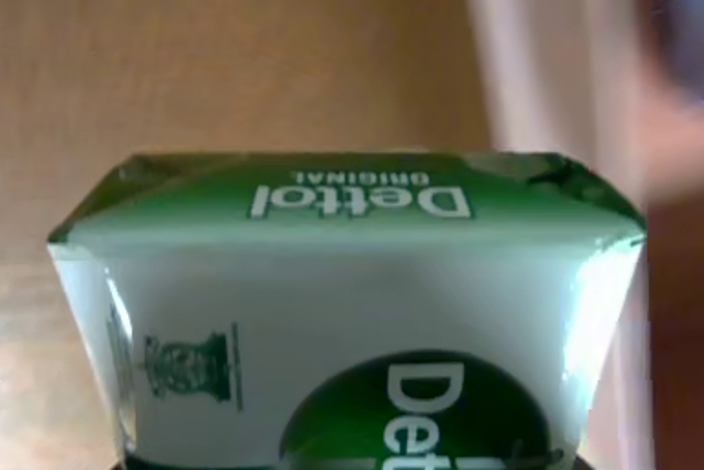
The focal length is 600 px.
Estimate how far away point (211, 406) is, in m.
0.061
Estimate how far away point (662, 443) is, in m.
0.211
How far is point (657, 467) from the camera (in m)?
0.202
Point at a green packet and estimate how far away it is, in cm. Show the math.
Position in the image: (347, 307)
Opposite edges: (92, 362), (602, 362)
Size in the image = 602 - 92 = 510 px
True size ~ 5.2 cm
Depth = focal length * true size / size in the image = 600 * 5.2 / 510 = 6.1 cm
